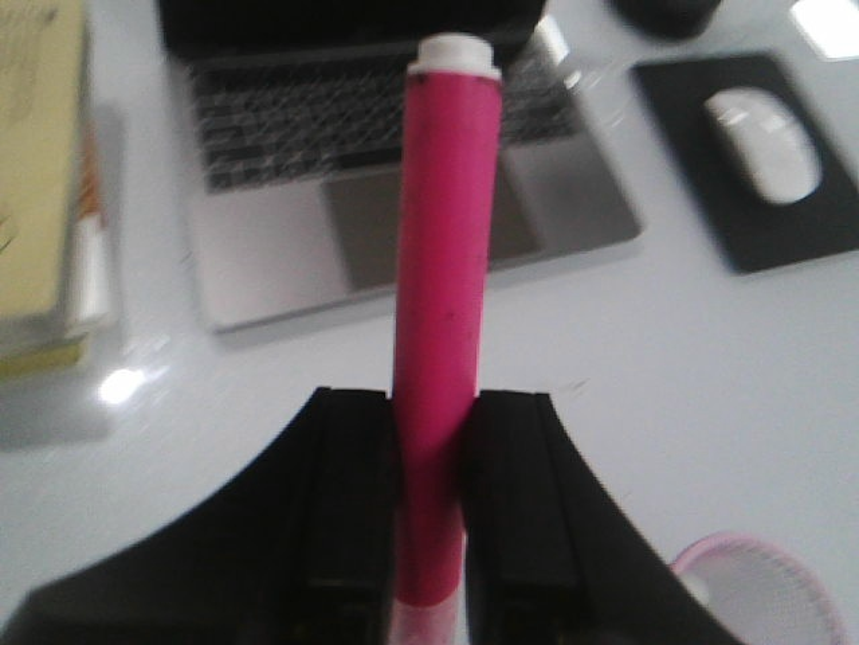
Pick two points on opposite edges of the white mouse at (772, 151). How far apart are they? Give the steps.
Physical span ~ 11.3 cm
Opposite edges: (730, 88), (803, 198)
Span in pixels = sqrt((803 - 730)**2 + (198 - 88)**2) = 132 px
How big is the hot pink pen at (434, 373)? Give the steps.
Physical span ~ 9.5 cm
Opposite edges: (418, 606), (458, 34)
Span in pixels = sqrt((458 - 418)**2 + (606 - 34)**2) = 573 px
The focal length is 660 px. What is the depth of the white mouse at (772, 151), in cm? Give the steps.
Distance = focal length * physical span / span in pixels = 660 * 11.3 / 132 = 56.5 cm
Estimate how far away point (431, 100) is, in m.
0.093
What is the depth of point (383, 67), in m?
0.500
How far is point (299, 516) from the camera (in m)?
0.081
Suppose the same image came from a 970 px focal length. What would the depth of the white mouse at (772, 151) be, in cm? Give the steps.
Distance = focal length * physical span / span in pixels = 970 * 11.3 / 132 = 83.0 cm
